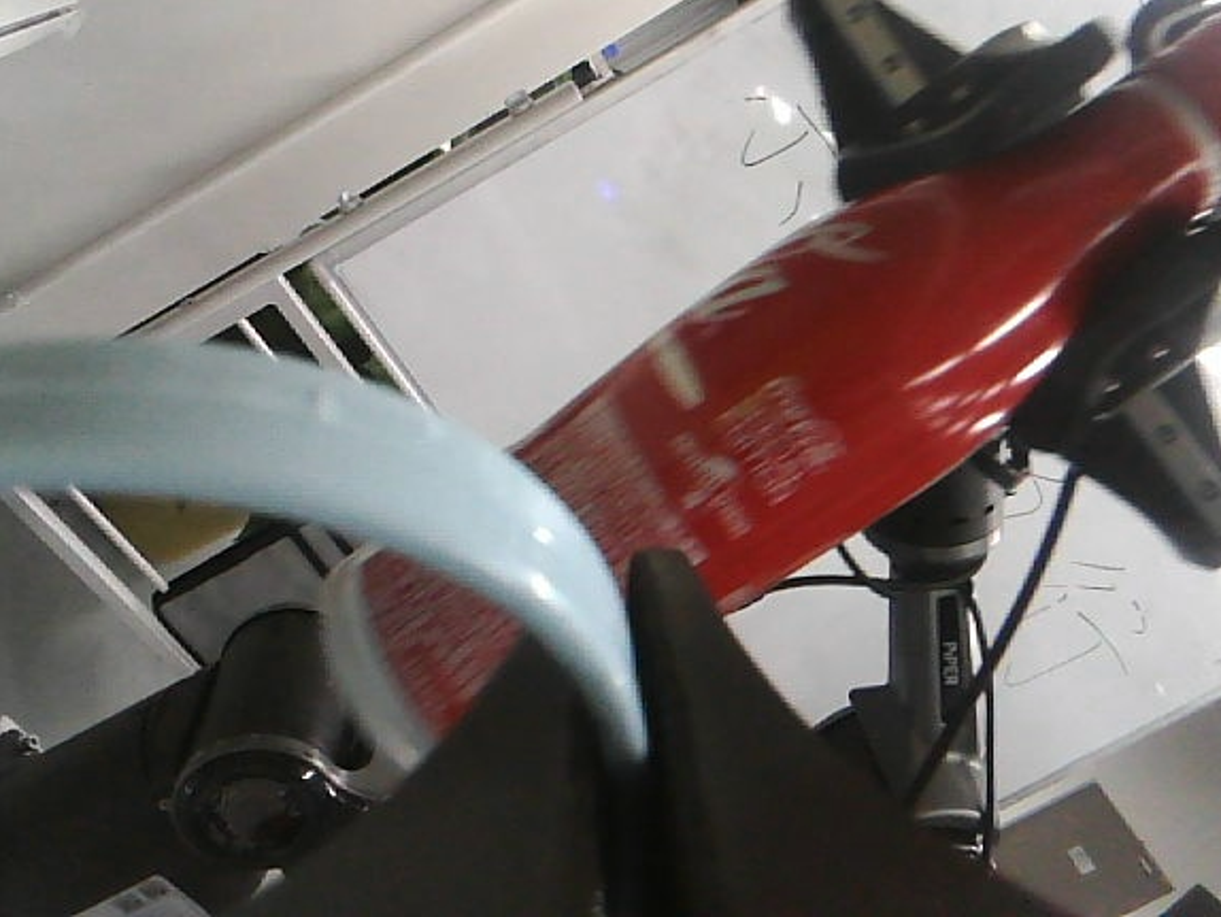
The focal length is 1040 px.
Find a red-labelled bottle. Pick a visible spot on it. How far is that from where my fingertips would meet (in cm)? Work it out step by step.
Where the fingertips would meet: at (619, 625), depth ≈ 12.0 cm
Red-labelled bottle: at (871, 352), depth ≈ 23.3 cm
Forward = object depth - fingertip depth = 23.3 - 12.0 = 11.3 cm
Right of the fingertips ≈ 5.6 cm
Down from the fingertips ≈ -3.3 cm
Total distance = sqrt(forward^2 + right^2 + down^2) = sqrt(11.3^2 + 5.6^2 + (-3.3)^2) = 13.0 cm
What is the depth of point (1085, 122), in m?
0.26
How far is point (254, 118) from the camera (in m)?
1.27
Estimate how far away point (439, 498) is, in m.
0.08
